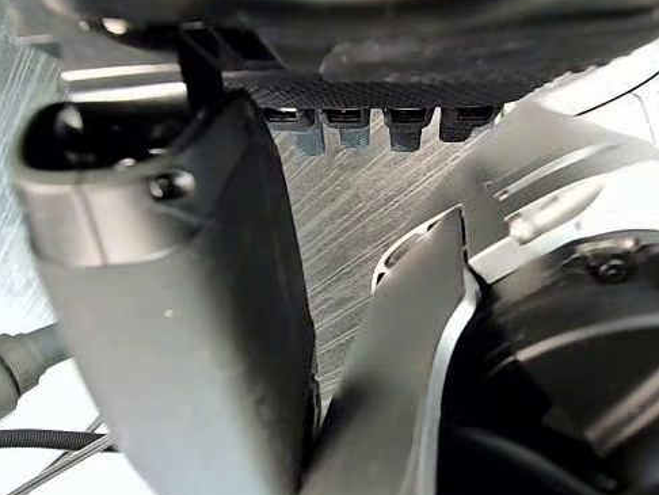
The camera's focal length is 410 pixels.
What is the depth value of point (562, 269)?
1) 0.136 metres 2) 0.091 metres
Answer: 2
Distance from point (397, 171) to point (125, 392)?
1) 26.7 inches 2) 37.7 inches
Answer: 1
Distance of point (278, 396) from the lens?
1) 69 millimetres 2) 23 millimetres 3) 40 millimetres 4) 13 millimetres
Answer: 1
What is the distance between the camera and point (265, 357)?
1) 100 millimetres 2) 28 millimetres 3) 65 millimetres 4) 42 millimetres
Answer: 3
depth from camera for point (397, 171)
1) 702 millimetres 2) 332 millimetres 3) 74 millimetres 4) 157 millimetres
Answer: 1
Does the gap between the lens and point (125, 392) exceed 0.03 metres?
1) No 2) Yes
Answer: 2
